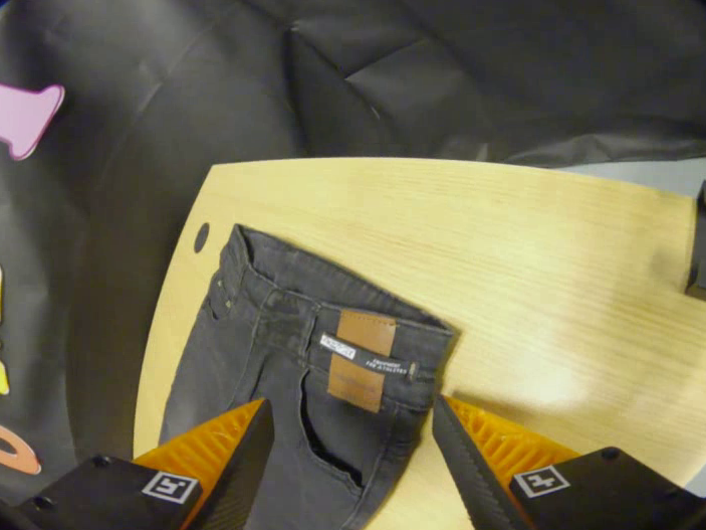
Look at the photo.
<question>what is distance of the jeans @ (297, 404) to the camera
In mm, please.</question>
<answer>223</answer>
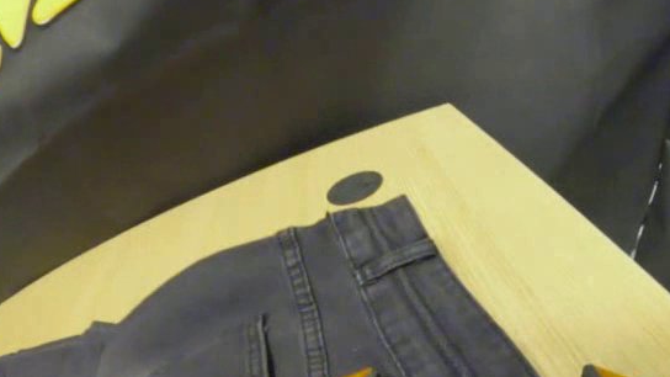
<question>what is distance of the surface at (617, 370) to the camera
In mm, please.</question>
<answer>108</answer>
